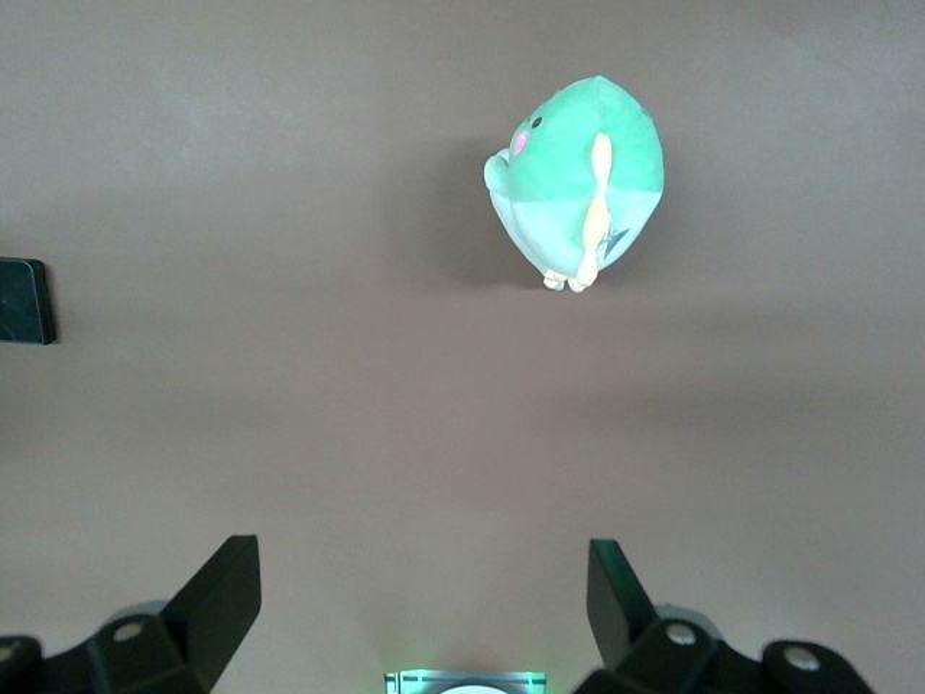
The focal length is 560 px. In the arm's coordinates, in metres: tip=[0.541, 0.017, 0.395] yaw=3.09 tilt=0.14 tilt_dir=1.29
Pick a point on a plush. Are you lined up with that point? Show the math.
Plush: at (575, 184)
Going straight down, the gripper lands at: (463, 309)
Error right in the picture ≈ 0.075 m
Error up in the picture ≈ 0.110 m
Picture right, in the arm's axes = (cos(yaw), sin(yaw)) = (cos(3.09), sin(3.09)) = (-0.999, 0.052)
Picture up, in the arm's axes = (-sin(yaw), cos(yaw)) = (-0.052, -0.999)
Move = error right × picture right + error up × picture up = 0.075 × (-0.999, 0.052) + 0.110 × (-0.052, -0.999) = (-0.081, -0.106) m
Goal = tip + move = (0.541, 0.017) + (-0.081, -0.106) = (0.460, -0.089) m
Distance to move = √((-0.081)² + (-0.106)²) = 0.133 m
Lined up (within 0.02 m)? 0.133 ≥ 0.02, so no
